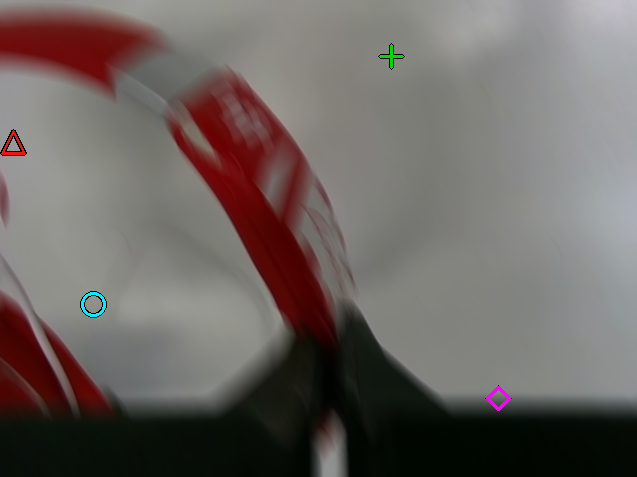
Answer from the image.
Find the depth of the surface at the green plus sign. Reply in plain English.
Approximately 0.25 m.
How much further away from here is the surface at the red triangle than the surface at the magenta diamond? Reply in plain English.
0.06 m, approximately.
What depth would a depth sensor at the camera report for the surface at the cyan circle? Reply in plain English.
0.43 m or so.
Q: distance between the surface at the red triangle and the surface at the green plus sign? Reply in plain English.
Around 0.30 m, point to point.
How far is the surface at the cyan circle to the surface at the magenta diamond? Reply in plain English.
The distance is about 0.34 m.
